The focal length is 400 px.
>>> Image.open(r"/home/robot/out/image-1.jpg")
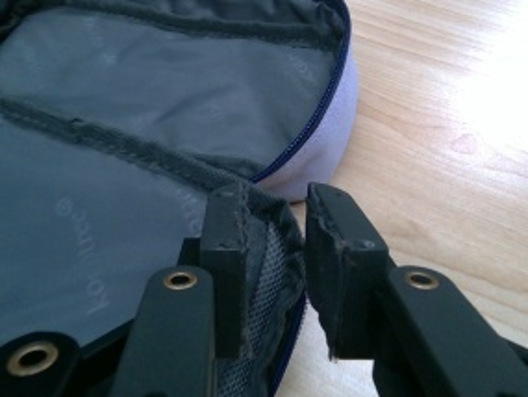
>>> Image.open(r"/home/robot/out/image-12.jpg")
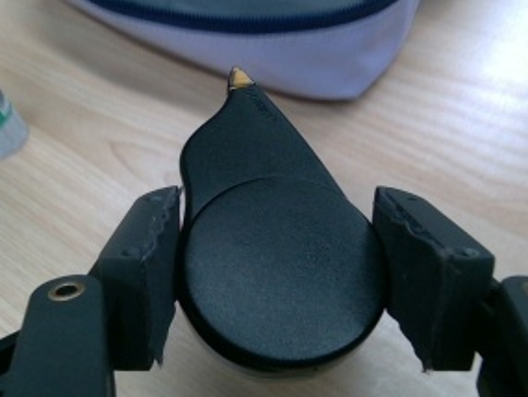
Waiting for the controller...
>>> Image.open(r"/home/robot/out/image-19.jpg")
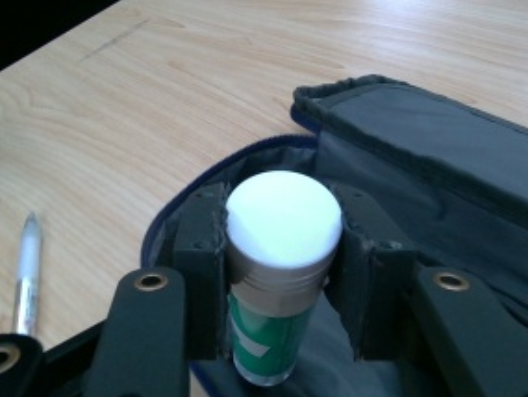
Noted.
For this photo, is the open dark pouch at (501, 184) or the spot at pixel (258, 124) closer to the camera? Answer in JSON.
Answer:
{"answer": "open dark pouch at (501, 184)"}
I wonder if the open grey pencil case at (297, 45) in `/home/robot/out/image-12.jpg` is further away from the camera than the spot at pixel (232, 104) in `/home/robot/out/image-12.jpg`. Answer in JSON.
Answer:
{"answer": true}
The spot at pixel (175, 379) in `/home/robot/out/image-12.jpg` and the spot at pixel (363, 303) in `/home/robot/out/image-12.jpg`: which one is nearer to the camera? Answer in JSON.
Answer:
{"answer": "spot at pixel (363, 303) in `/home/robot/out/image-12.jpg`"}
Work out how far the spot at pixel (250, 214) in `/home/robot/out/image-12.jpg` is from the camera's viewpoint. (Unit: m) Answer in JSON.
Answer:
{"answer_m": 0.090}
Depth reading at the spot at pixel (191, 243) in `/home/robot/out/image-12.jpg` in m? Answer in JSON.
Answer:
{"answer_m": 0.085}
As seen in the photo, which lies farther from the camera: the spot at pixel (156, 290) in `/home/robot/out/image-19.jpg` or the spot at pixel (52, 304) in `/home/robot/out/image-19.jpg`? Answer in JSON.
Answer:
{"answer": "spot at pixel (52, 304) in `/home/robot/out/image-19.jpg`"}
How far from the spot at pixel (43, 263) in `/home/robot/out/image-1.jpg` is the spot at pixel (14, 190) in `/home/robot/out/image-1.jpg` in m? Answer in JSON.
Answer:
{"answer_m": 0.042}
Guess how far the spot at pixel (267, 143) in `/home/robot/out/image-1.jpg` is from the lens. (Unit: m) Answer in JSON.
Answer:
{"answer_m": 0.183}
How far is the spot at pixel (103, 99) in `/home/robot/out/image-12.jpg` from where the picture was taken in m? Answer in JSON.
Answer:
{"answer_m": 0.189}
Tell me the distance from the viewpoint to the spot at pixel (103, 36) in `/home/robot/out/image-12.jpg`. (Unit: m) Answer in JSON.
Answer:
{"answer_m": 0.215}
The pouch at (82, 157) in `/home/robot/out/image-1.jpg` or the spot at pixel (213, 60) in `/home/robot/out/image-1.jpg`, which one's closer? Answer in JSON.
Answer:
{"answer": "pouch at (82, 157) in `/home/robot/out/image-1.jpg`"}
